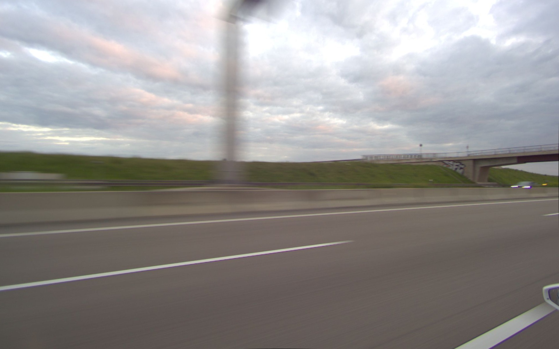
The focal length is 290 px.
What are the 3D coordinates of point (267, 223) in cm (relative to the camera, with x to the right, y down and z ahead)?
(-41, 133, 840)

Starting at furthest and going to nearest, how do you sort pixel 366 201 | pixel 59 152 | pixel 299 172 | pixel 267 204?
1. pixel 299 172
2. pixel 59 152
3. pixel 366 201
4. pixel 267 204

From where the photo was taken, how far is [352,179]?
44.4 meters

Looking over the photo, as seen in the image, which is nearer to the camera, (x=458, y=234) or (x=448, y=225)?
(x=458, y=234)

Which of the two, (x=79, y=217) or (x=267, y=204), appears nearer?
(x=79, y=217)

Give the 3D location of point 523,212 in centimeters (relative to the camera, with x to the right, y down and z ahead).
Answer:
(1083, 154, 1284)

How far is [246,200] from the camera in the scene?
10600mm

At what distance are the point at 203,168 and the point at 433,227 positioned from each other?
94.8ft

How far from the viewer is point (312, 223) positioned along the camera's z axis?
28.4 feet

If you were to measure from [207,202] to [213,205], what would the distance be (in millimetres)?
235

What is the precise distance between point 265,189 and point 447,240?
21.4ft

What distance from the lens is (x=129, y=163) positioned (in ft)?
99.2

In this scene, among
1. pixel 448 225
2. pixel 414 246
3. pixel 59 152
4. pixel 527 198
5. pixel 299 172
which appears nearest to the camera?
pixel 414 246

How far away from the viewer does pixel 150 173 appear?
29.9 metres

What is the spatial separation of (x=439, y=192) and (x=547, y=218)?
19.5ft

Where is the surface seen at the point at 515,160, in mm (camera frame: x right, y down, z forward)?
(46591, -3114, 57091)

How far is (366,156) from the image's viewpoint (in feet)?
175

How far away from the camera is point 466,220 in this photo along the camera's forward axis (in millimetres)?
10004

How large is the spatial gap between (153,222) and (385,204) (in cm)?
1060

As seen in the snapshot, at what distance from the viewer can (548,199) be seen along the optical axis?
2094 cm

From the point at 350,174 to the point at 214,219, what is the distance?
38.7 m

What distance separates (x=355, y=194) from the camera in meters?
13.5

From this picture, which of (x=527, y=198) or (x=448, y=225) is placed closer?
(x=448, y=225)
